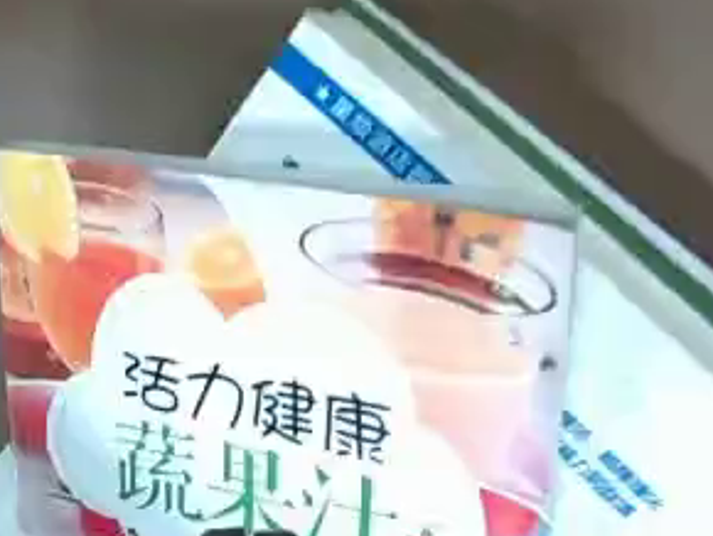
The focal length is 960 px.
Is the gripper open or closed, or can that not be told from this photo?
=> It can't be told, because the gripper's jaws aren't clearly visible.
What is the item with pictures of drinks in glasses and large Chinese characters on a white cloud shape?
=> A book about fruit and vegetable juice
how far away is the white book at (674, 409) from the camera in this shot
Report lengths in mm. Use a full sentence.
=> Looking through the camera, the white book at (674, 409) is about 230 mm away.
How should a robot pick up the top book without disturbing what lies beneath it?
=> Grip it firmly by an exposed edge, keeping the cover and pages together, and lift it straight up slowly.
